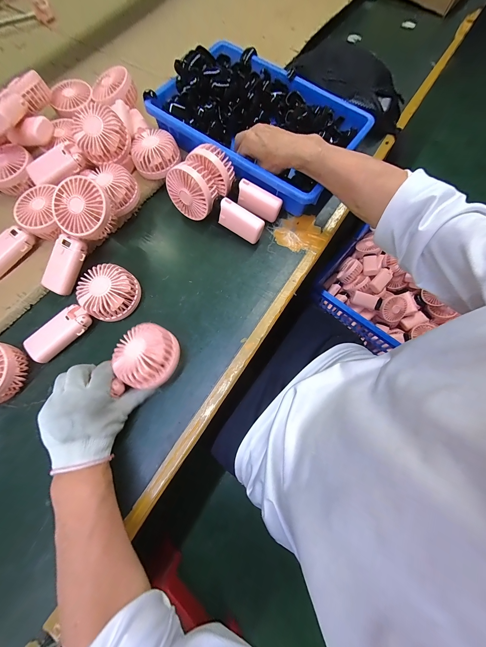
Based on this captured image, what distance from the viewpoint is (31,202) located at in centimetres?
39.0

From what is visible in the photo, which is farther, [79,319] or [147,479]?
[79,319]

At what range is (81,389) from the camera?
0.943 ft

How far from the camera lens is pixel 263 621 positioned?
0.702m

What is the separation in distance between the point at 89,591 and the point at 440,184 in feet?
1.965

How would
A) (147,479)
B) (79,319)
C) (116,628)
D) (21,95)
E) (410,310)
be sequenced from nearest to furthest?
(116,628) < (147,479) < (79,319) < (21,95) < (410,310)

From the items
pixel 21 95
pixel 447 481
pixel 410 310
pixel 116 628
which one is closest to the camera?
pixel 447 481

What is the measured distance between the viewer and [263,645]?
25.99 inches

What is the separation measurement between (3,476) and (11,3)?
3.964 feet

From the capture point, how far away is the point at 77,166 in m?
0.418

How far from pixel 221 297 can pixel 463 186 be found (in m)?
2.328

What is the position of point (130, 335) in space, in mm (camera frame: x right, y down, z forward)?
(-159, 17, 339)

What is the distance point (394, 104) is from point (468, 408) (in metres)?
0.597

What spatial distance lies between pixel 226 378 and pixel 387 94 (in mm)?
630

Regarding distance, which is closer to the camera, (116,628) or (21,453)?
(116,628)

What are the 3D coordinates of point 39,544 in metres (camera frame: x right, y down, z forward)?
(-0.264, 0.288, 0.311)

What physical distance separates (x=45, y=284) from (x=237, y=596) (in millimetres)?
1014

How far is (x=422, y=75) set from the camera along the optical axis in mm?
600

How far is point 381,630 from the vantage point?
151mm

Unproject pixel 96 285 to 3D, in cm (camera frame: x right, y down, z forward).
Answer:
(-22.3, -5.8, 36.4)

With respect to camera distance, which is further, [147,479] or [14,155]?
[14,155]

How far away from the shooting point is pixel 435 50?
72.8cm

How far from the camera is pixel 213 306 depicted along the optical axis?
39.8 centimetres
